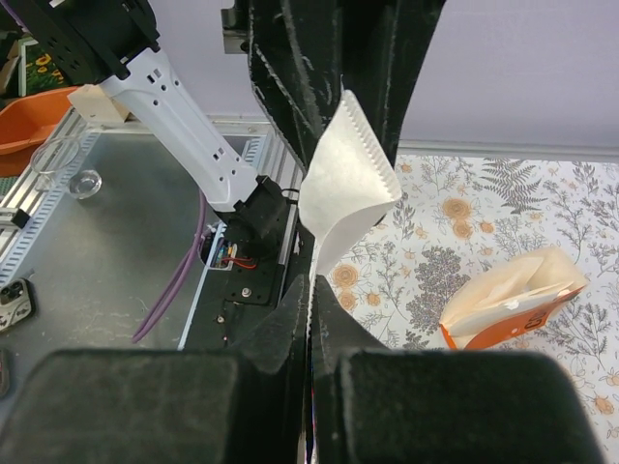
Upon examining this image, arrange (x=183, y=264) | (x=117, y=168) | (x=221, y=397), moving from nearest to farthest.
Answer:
1. (x=221, y=397)
2. (x=183, y=264)
3. (x=117, y=168)

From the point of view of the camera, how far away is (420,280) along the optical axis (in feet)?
1.854

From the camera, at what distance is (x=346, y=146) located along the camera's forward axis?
120 mm

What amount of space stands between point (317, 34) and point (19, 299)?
0.694 metres

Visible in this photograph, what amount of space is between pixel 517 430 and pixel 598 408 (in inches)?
22.44

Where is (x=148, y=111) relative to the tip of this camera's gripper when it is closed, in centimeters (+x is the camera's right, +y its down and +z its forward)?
(-17.0, -14.9, 24.3)

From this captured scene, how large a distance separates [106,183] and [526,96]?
794 mm

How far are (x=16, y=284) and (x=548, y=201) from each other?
884 millimetres

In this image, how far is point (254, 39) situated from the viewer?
149 mm

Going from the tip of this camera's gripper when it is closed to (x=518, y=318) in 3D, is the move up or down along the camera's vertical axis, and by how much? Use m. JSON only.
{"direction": "down", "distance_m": 0.077}

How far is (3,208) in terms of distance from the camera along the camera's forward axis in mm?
698

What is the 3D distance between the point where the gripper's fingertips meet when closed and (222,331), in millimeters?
436

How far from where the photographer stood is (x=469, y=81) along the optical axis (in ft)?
2.130

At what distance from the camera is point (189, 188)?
709 millimetres

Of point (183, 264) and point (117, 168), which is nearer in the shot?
point (183, 264)

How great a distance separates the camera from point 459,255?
1.904ft

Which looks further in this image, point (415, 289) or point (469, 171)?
point (469, 171)

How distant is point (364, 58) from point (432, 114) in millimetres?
641

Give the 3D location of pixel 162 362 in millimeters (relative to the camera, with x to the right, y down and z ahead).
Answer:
(-13, 11, 33)

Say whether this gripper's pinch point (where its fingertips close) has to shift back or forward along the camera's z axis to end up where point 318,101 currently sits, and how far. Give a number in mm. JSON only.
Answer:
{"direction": "back", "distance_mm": 23}

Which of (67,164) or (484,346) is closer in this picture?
(484,346)

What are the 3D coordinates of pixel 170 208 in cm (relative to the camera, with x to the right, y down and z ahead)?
(-25.9, -5.0, 68.6)

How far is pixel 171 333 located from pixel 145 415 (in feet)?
1.892

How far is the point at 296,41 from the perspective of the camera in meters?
0.118

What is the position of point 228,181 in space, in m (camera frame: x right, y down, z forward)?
(-0.103, -0.067, 0.462)

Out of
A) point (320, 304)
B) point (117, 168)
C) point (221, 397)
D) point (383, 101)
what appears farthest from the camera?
point (117, 168)

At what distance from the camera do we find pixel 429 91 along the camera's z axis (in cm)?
67.7
